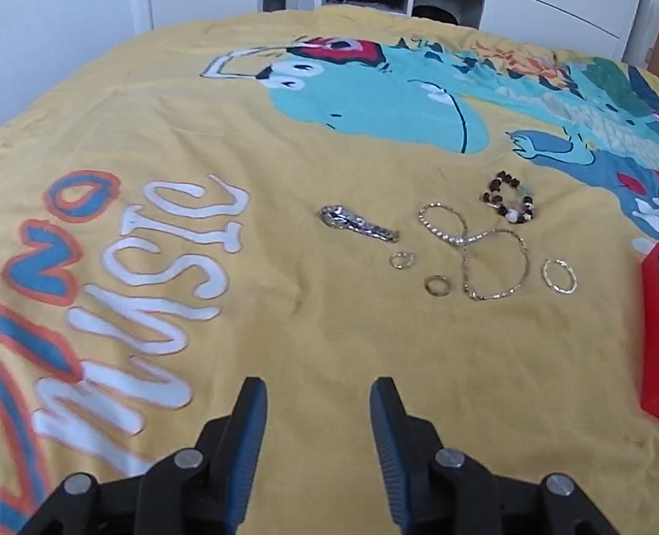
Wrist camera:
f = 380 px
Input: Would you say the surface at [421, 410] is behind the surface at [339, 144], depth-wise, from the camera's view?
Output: nope
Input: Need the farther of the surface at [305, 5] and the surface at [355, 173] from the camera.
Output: surface at [305, 5]
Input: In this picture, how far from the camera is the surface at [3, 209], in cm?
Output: 32.6
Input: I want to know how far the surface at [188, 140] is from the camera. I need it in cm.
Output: 40.2
